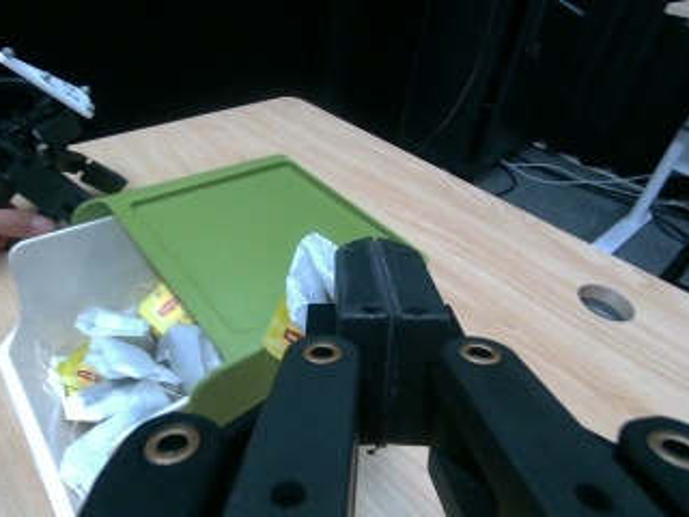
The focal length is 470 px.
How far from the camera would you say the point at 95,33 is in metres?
0.991

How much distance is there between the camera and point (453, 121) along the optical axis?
1591 millimetres

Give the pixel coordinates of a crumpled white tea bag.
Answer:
(311,272)

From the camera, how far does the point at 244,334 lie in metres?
0.187

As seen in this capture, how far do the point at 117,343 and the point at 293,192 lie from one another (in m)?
0.133

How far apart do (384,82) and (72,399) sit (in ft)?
4.947

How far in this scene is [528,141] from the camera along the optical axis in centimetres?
208.5

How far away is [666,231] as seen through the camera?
1.729m

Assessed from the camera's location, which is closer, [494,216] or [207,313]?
[207,313]

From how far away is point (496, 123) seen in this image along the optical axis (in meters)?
1.646

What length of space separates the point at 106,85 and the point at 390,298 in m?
1.206

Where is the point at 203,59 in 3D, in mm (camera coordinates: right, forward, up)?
(-380, 1242, 537)

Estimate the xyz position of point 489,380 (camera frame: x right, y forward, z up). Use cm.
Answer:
(2.1, 6.7, -1.7)

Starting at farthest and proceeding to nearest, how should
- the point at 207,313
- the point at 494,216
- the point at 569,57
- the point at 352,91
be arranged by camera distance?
the point at 569,57 → the point at 352,91 → the point at 494,216 → the point at 207,313

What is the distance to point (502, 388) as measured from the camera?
0.065 meters

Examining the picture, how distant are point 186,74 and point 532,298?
1.120 metres

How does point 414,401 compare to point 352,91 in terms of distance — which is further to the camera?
point 352,91

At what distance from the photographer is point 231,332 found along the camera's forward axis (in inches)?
7.39
